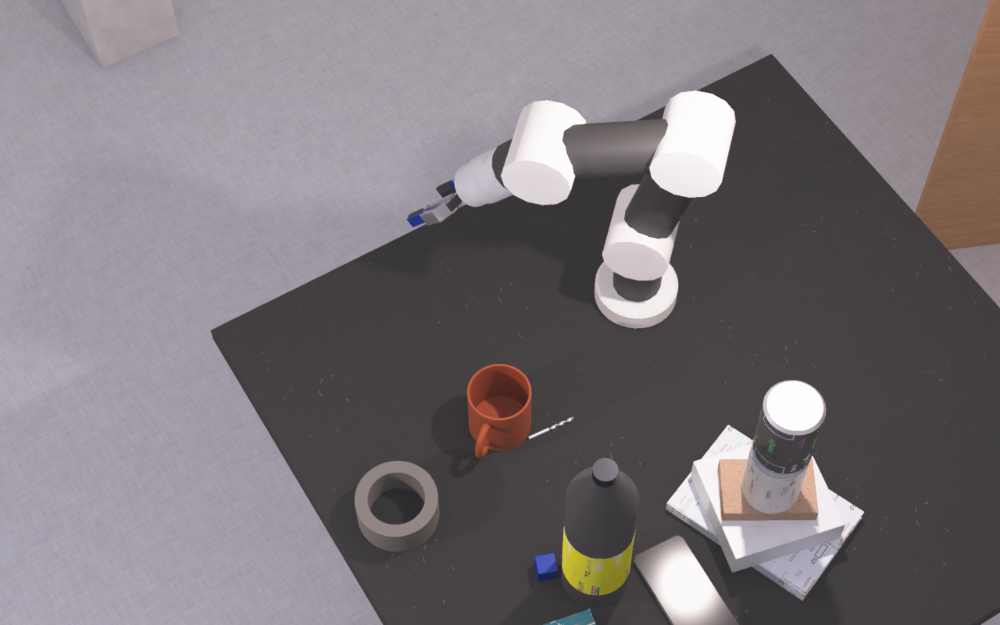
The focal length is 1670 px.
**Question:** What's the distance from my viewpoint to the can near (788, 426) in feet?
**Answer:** 6.4 feet

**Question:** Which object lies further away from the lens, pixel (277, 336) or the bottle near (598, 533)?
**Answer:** pixel (277, 336)

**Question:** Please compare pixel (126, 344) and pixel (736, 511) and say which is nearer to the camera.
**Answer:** pixel (736, 511)

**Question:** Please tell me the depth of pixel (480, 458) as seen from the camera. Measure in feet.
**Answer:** 7.5 feet

